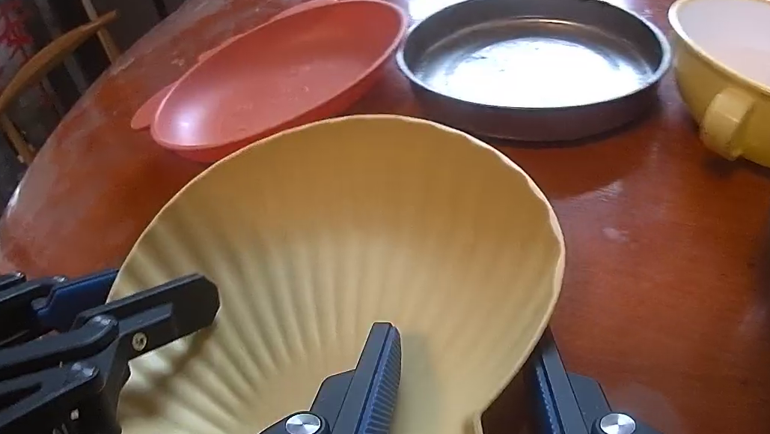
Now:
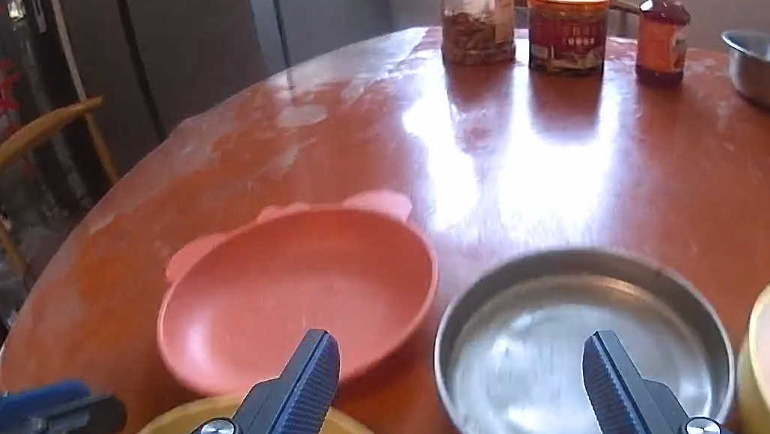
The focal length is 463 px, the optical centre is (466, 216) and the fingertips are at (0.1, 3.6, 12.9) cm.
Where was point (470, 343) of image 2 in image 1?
[434, 58]
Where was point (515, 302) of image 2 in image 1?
[475, 36]
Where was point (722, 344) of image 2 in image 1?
[657, 42]
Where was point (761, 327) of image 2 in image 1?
[686, 17]
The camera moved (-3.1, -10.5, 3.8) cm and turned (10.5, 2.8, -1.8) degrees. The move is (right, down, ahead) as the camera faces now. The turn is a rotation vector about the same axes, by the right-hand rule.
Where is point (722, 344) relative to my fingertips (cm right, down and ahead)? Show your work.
Same point in image 1: (657, 42)
Lens distortion: too large to triangulate
Depth by eye ≈ 18.8 cm
Right of the camera ≈ 12.1 cm
Down from the camera ≈ 6.0 cm
Offset = (right, down, depth) - fingertips = (12.1, 6.0, 18.8) - (0.1, 3.6, 12.9) = (12.0, 2.4, 5.9) cm
Would closing now pinch that exact spot? no
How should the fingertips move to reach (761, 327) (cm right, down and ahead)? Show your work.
Same point in image 1: (686, 17)
Lens distortion: too large to triangulate
Depth by eye ≈ 16.9 cm
Right of the camera ≈ 13.0 cm
Down from the camera ≈ 4.8 cm
Offset = (right, down, depth) - fingertips = (13.0, 4.8, 16.9) - (0.1, 3.6, 12.9) = (12.9, 1.2, 4.0) cm
Would closing now pinch that exact spot? no
